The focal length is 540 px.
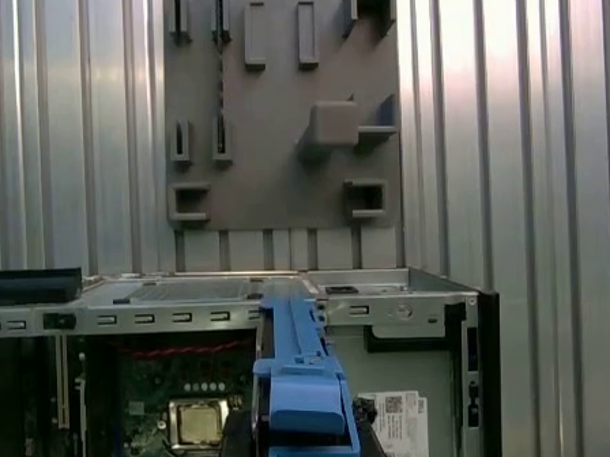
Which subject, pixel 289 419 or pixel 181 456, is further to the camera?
pixel 181 456

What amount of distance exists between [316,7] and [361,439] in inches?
16.43

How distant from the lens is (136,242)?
1.554ft

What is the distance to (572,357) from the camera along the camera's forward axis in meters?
0.510

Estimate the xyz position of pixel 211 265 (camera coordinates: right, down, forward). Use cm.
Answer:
(-8.4, 3.3, 47.9)

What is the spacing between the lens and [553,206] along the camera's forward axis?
0.505 meters

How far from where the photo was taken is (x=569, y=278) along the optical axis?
508mm

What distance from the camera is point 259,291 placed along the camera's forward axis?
36.0 centimetres

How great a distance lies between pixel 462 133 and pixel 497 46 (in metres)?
0.086

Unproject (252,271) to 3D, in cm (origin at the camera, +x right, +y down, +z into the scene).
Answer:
(-4.8, 3.8, 48.3)

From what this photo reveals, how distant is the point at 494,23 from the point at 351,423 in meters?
0.463

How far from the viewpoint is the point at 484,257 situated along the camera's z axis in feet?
1.644

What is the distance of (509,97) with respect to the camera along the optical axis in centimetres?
50.0

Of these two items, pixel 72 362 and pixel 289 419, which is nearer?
pixel 289 419

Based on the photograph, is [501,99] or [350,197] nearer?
[350,197]

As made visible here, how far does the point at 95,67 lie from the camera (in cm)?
46.8

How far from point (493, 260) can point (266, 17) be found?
0.979 feet
